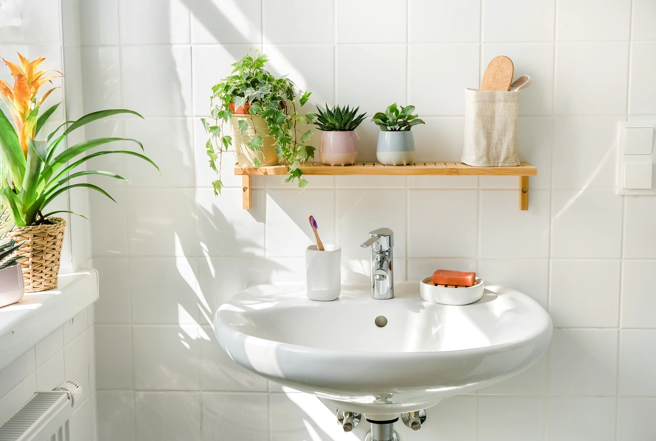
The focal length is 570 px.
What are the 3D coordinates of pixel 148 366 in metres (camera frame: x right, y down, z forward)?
(-0.47, 0.38, 1.48)

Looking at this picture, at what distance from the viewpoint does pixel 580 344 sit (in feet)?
4.61

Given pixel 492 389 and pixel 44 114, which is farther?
pixel 492 389

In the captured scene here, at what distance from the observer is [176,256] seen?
1.45 m

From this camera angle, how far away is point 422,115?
4.51 feet

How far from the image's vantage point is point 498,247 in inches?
54.8

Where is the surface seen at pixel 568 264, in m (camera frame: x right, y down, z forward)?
(0.59, 0.11, 1.39)

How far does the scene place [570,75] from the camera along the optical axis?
134cm

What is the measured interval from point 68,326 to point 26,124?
480mm

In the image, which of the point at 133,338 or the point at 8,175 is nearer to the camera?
the point at 8,175

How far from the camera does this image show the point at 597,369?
1406mm

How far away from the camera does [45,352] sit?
48.8 inches

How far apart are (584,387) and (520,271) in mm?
331

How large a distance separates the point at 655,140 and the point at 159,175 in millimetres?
1198

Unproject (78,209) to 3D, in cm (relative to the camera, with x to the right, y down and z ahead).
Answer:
(-61, -3, 140)

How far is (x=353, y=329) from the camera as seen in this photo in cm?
132

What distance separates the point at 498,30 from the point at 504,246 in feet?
1.69

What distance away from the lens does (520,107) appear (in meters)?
1.35

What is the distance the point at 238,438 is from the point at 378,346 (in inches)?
18.6

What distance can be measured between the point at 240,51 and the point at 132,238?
545mm

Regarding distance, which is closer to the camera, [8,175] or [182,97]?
[8,175]
